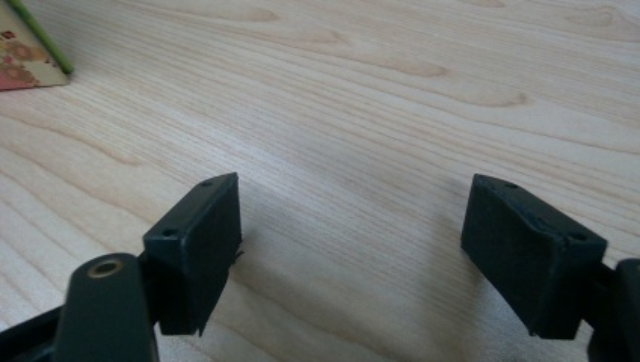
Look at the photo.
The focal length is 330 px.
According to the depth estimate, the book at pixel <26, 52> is 12.6 centimeters from the camera.
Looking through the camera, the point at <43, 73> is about 13.3 centimeters away.
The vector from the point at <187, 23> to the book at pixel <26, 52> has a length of 6.4 centimeters.
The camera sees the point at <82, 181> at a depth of 11.6 centimeters.
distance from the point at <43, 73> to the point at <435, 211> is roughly 16.2 centimeters
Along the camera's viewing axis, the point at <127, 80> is 14.0 centimeters out.
